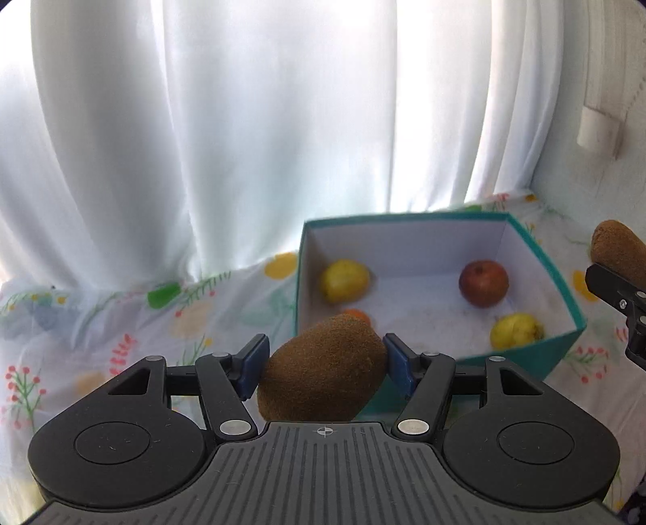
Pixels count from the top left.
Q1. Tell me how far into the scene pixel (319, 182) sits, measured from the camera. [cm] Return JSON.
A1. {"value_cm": 42.8}

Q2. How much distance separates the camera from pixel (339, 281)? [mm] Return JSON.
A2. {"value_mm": 368}

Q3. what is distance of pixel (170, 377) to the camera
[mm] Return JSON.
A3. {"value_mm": 84}

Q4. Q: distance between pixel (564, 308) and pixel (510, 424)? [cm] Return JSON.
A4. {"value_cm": 28.6}

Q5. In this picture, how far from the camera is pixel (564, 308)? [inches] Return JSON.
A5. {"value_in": 9.6}

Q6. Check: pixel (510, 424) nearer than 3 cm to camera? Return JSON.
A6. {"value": false}

